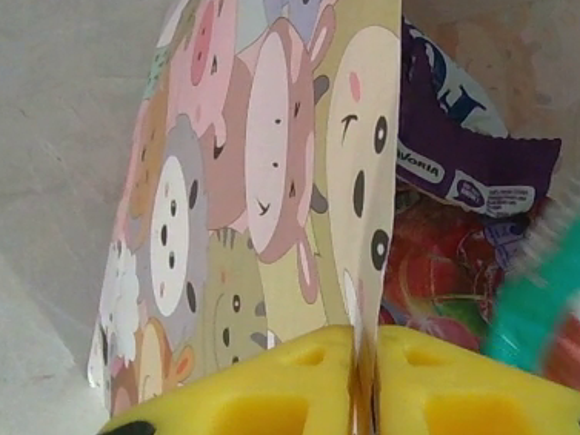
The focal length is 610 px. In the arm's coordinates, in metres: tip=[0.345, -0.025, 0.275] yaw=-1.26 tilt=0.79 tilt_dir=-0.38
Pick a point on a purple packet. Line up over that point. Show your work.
Purple packet: at (477, 160)
Where the gripper would land: (251, 314)
Error right in the image ≈ 0.085 m
Error up in the image ≈ 0.038 m
Image right, in the arm's axes = (cos(yaw), sin(yaw)) = (cos(-1.26), sin(-1.26)) = (0.306, -0.952)
Image up, in the arm's axes = (-sin(yaw), cos(yaw)) = (0.952, 0.306)
Move = error right × image right + error up × image up = 0.085 × (0.306, -0.952) + 0.038 × (0.952, 0.306) = (0.062, -0.069) m
Goal = tip + move = (0.345, -0.025) + (0.062, -0.069) = (0.407, -0.094) m
Length of the move = √(0.062² + (-0.069)²) = 0.093 m
Lined up to begin with (within 0.02 m)? 0.093 ≥ 0.02, so no
